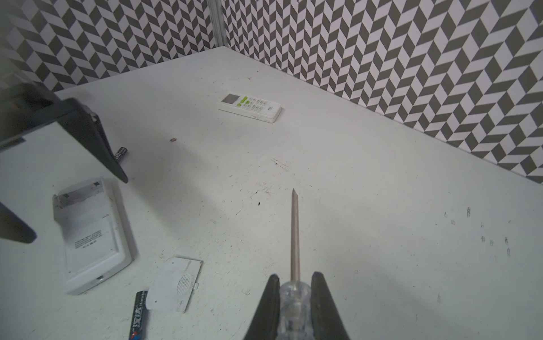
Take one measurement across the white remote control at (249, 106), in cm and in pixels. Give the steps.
Physical size: about 14.9 cm
Edges: (221, 99), (279, 114)
Apparent size = sqrt((279 - 221)^2 + (114 - 99)^2) = 60 px
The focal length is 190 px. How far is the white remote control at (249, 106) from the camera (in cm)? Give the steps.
Distance from the camera = focal length * physical size / apparent size = 190 * 14.9 / 60 = 47.2 cm
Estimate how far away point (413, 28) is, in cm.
35.9
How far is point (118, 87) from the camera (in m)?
0.480
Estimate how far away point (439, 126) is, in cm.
41.2
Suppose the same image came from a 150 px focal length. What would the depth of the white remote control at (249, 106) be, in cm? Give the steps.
Distance from the camera = focal length * physical size / apparent size = 150 * 14.9 / 60 = 37.2 cm
